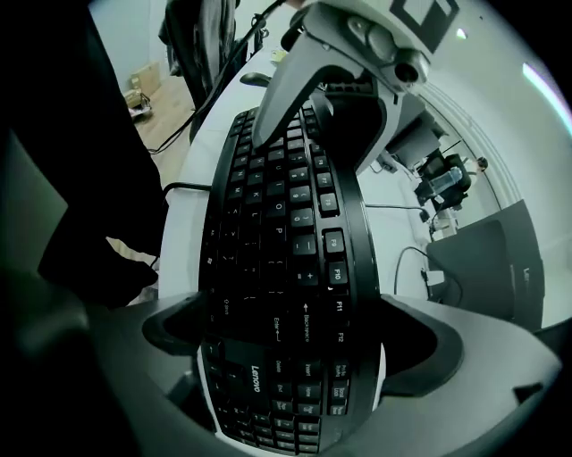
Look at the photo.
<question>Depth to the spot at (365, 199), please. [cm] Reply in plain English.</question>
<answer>It's about 26.8 cm away.</answer>
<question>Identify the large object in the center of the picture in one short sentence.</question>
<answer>It is a black computer keyboard.</answer>
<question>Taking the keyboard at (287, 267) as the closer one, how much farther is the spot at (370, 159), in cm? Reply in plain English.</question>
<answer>2.4 cm.</answer>
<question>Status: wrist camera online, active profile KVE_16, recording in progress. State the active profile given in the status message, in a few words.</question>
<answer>KVE_16</answer>
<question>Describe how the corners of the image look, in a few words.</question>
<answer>Dark, with black vignetting</answer>
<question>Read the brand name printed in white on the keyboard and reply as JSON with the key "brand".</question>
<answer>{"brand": "Lenovo"}</answer>
